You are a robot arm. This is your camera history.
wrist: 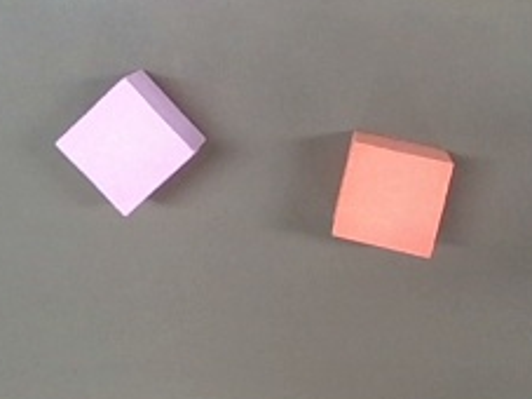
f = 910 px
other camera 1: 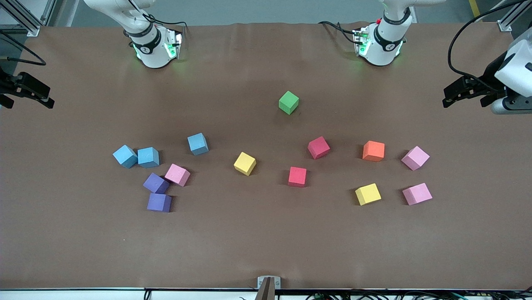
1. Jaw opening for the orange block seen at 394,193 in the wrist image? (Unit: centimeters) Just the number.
6.4
